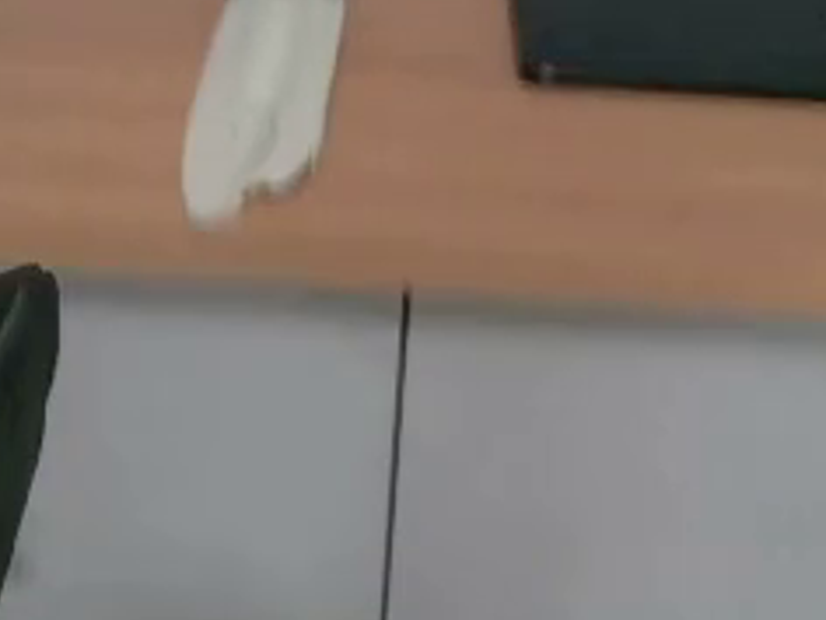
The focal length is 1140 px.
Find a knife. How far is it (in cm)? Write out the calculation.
Pixel: (271, 40)
Edge pixels: (219, 28), (337, 62)
Apparent size = sqrt((337 - 219)^2 + (62 - 28)^2) = 123 px
Actual size ≈ 3.8 cm
Distance = focal length * actual size / apparent size = 1140 * 3.8 / 123 = 35.2 cm
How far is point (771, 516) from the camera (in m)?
0.363
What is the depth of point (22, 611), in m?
0.404
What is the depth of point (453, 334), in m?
0.310
